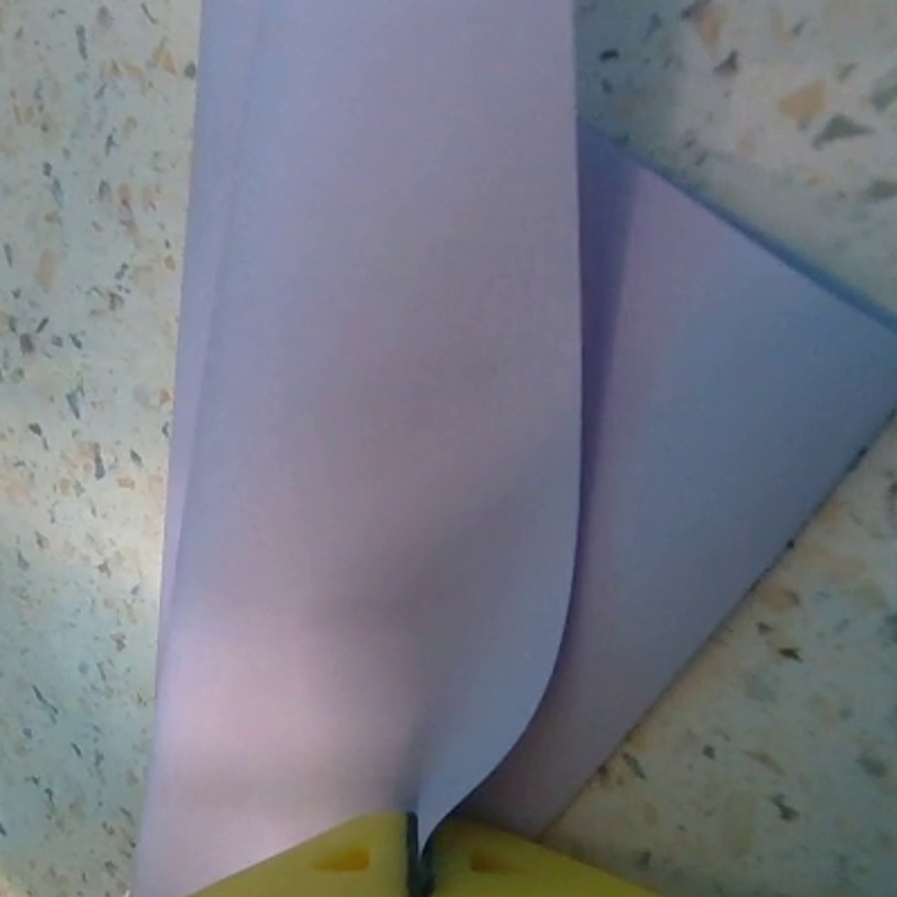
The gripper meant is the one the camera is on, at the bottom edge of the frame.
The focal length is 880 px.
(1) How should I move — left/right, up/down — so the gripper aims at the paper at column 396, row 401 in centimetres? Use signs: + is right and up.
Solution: -0.3, 4.8
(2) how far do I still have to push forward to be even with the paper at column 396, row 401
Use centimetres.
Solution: 0.9
